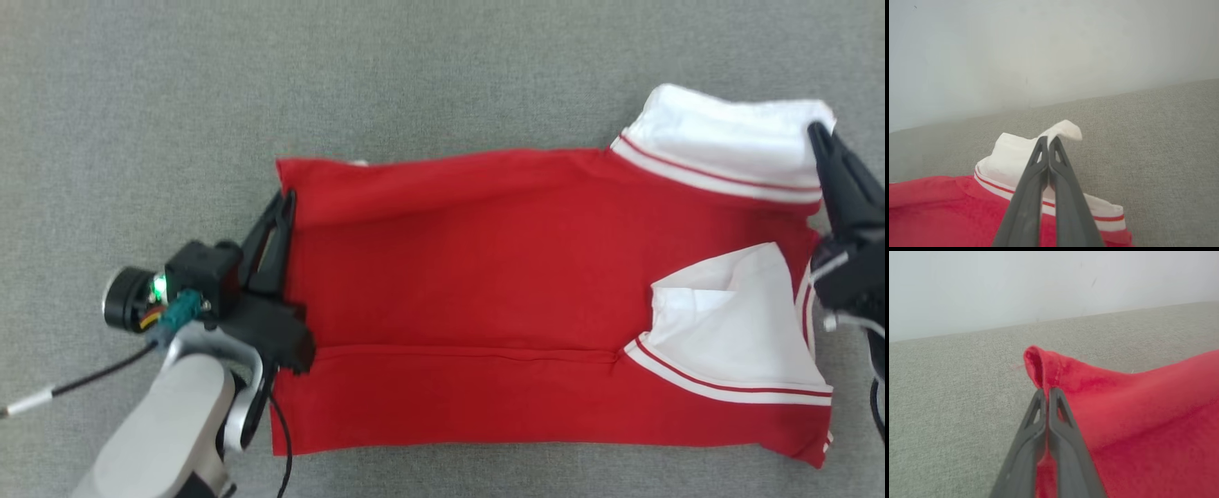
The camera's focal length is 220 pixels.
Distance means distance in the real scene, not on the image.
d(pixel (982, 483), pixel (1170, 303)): 23 inches
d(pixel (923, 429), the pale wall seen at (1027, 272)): 14 inches
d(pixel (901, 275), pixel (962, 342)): 8 inches
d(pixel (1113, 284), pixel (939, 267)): 13 inches
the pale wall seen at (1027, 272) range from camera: 16 inches
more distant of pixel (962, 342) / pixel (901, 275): pixel (901, 275)
